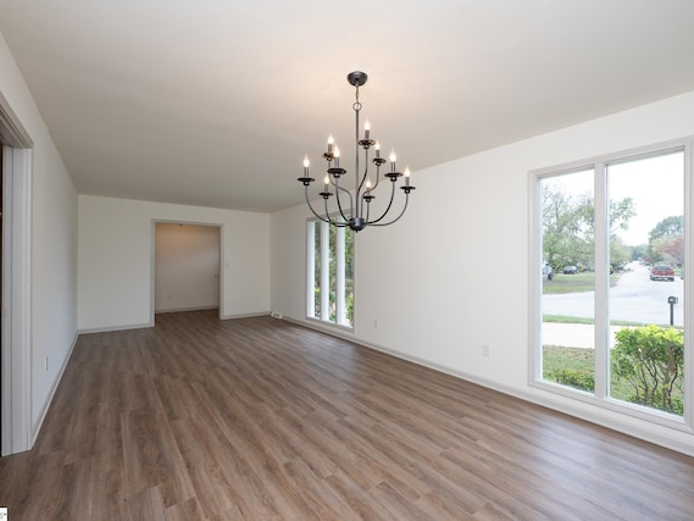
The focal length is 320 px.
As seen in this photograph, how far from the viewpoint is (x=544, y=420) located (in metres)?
2.73

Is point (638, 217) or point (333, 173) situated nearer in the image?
point (333, 173)

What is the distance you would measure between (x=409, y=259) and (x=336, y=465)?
9.22 feet

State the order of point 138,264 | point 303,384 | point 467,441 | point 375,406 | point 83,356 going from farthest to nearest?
point 138,264
point 83,356
point 303,384
point 375,406
point 467,441

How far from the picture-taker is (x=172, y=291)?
8.83 m

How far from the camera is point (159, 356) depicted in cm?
466

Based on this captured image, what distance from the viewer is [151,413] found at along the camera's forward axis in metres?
2.94

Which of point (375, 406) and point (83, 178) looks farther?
point (83, 178)

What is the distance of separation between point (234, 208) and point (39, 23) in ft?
18.7

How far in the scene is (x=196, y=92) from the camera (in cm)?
236

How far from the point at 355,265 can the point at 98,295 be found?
191 inches

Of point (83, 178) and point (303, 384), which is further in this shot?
point (83, 178)

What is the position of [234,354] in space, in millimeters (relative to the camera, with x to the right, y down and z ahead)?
(-1608, 1352, 4737)

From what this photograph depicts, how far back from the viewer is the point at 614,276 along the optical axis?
106 inches

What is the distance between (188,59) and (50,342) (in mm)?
3066

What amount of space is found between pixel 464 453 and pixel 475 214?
2391mm

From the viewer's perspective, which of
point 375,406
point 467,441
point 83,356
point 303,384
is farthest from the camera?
point 83,356

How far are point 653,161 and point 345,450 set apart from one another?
128 inches

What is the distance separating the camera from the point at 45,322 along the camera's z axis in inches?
120

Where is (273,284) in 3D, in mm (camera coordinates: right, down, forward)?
(-1773, 594, 7998)

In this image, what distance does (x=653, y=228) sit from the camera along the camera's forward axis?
250 centimetres

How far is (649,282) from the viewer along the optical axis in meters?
2.50

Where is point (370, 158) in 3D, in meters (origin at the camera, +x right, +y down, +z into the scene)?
(0.27, -1.15, 3.65)
